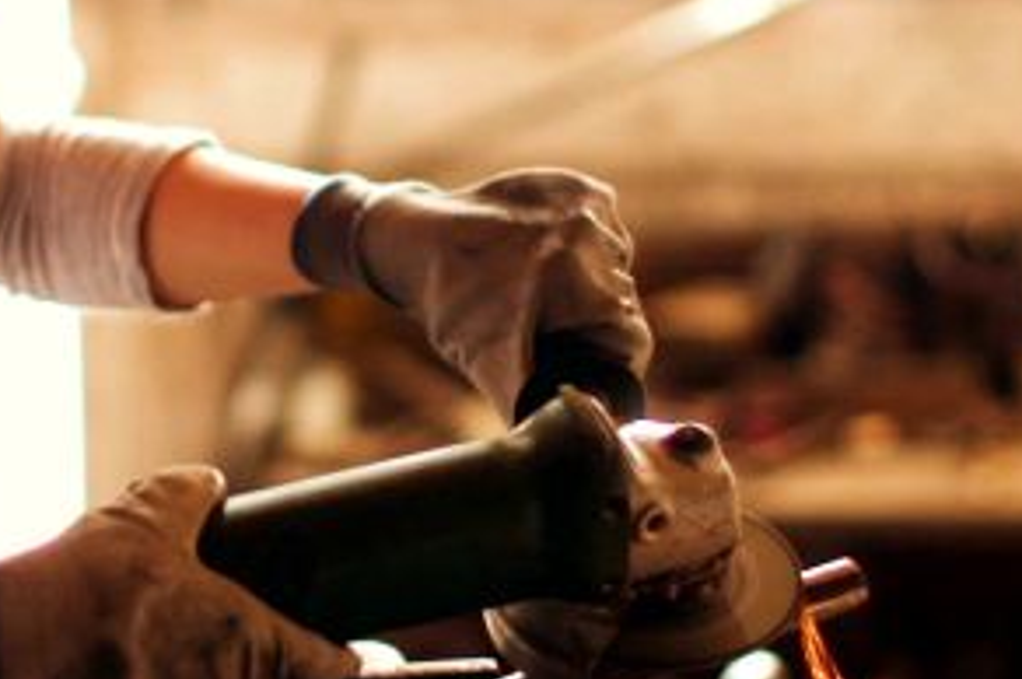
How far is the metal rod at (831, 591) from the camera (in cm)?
105.1
